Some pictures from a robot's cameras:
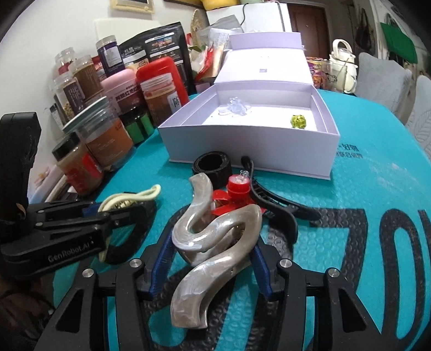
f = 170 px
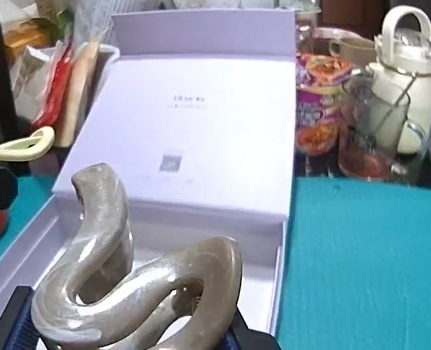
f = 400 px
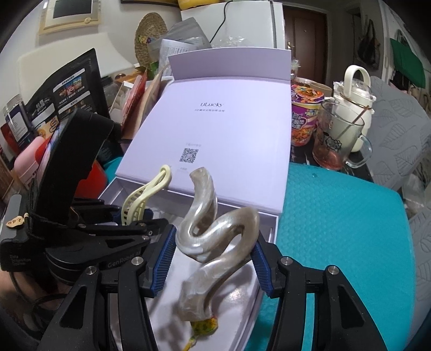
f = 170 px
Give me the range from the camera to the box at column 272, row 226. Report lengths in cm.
14.9
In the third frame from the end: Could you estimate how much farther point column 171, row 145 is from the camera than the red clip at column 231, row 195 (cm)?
8.9
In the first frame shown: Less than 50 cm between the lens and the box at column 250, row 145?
Yep
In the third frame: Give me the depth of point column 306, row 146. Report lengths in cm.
30.4
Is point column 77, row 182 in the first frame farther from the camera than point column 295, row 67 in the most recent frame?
Nope
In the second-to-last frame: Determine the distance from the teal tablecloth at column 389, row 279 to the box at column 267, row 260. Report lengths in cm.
11.7
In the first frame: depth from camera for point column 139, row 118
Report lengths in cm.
31.3
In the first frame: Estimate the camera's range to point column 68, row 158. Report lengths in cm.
19.7
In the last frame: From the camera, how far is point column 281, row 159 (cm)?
16.2
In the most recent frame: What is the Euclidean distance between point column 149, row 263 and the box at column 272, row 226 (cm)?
11.8
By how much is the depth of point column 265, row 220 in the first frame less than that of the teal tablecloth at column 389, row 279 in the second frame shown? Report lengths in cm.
18.1
